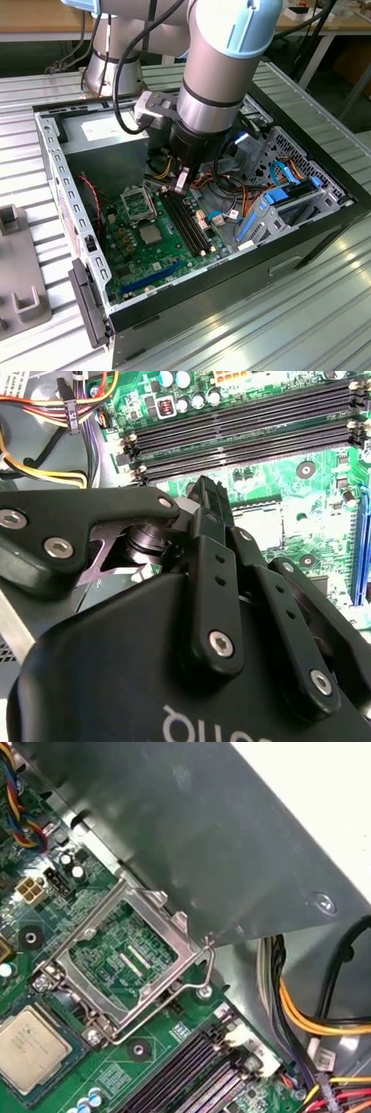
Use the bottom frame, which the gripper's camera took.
farther one between the grey power supply box at (263,817) and the cpu at (28,1050)	cpu
the cpu at (28,1050) measured width (mm)	34
distance from the grey power supply box at (263,817) to the cpu at (28,1050) (mm)	157
